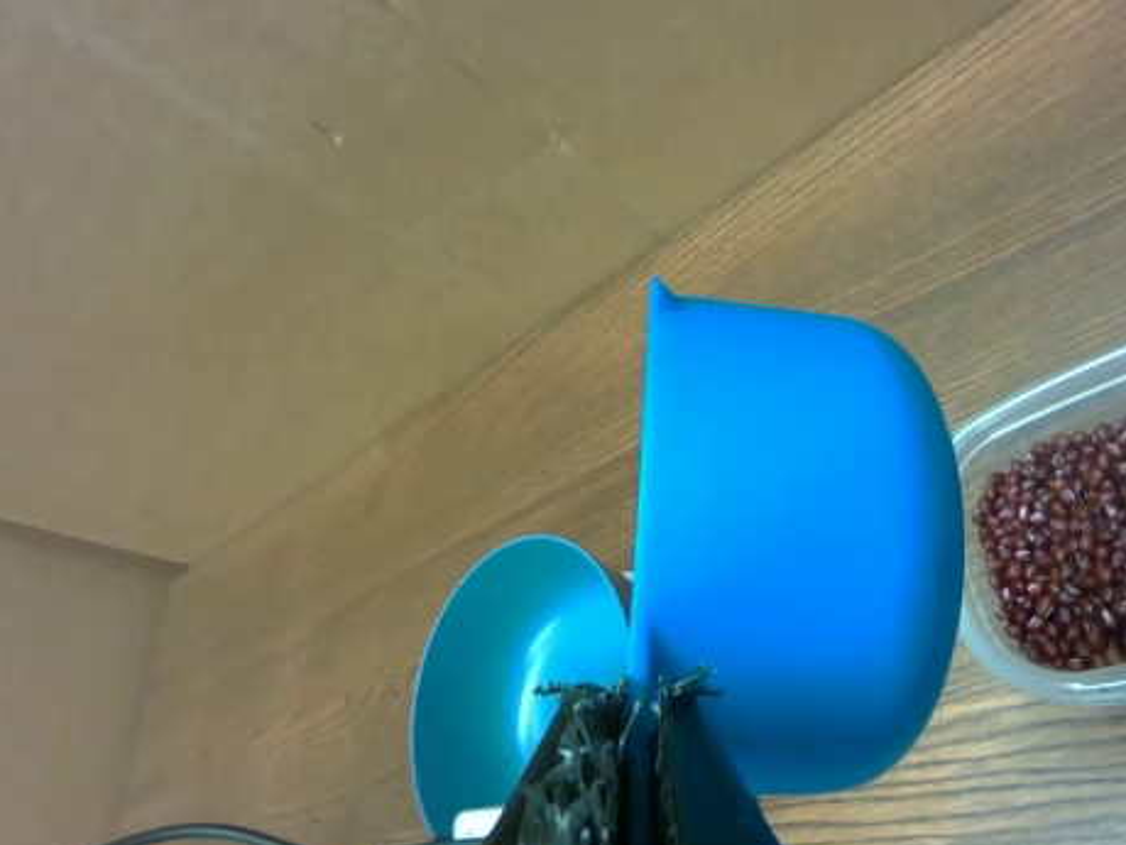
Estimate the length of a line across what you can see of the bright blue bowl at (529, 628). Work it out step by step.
Actual size ~ 14.8 cm
Edges: (412, 766), (600, 566)
Apparent size = sqrt((600 - 412)**2 + (766 - 566)**2) = 274 px
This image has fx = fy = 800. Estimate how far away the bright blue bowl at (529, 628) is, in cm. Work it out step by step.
Distance = focal length * actual size / apparent size = 800 * 14.8 / 274 = 43.2 cm
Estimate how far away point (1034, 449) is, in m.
0.326
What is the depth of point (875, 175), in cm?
49.2
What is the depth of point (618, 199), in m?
0.570
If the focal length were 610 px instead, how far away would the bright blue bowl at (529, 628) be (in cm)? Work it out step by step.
Distance = focal length * actual size / apparent size = 610 * 14.8 / 274 = 32.9 cm
